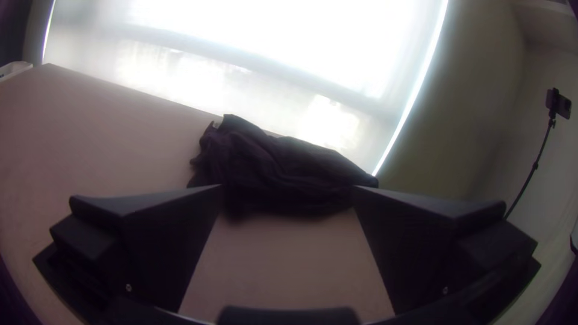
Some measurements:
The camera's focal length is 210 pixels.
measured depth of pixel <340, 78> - 65 centimetres
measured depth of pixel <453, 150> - 51 centimetres
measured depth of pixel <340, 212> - 34 centimetres
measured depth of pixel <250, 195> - 28 centimetres
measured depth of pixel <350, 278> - 21 centimetres
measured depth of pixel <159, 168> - 26 centimetres
